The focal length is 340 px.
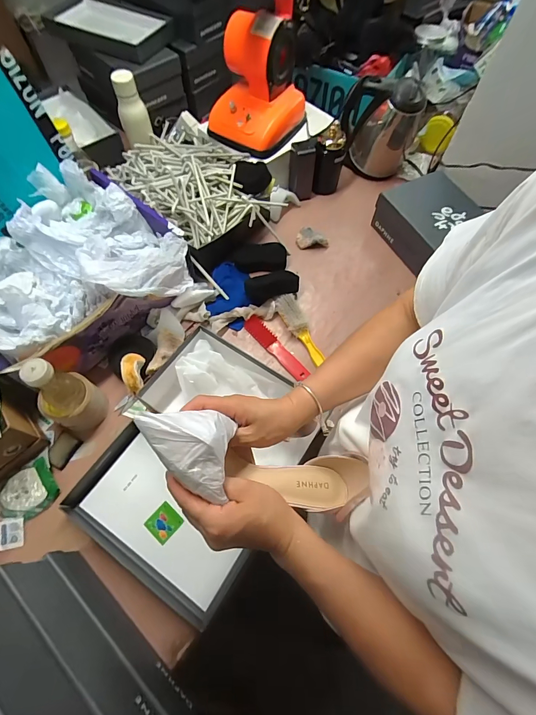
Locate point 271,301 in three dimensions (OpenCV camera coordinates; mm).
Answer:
(8, -121, 744)

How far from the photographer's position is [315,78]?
981 mm

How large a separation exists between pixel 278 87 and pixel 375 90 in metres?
0.226

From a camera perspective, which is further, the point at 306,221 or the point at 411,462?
the point at 306,221

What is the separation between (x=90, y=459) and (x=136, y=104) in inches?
30.60

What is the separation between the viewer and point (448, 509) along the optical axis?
224 mm

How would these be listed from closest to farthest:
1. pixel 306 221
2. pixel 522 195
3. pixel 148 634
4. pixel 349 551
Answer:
pixel 522 195 → pixel 349 551 → pixel 148 634 → pixel 306 221

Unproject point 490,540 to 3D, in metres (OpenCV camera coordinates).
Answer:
(0.130, 0.107, 0.198)

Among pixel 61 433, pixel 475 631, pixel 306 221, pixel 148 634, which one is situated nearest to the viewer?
pixel 475 631

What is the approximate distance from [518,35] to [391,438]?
89.2 cm

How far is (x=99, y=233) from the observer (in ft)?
2.251

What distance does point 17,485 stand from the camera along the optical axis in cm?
58.7

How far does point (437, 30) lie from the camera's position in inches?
40.33

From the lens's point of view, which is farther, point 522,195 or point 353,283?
point 353,283

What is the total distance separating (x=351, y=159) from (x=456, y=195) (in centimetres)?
32.4

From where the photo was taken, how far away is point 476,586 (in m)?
0.197

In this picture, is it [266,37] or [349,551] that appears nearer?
[349,551]

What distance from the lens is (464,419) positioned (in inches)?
9.16

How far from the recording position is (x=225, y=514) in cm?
32.4

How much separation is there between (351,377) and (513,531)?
23.5 centimetres

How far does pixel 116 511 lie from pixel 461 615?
21.67 inches

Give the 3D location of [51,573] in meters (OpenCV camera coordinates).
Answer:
(-0.291, 0.291, 0.458)

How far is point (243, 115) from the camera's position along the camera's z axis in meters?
0.787
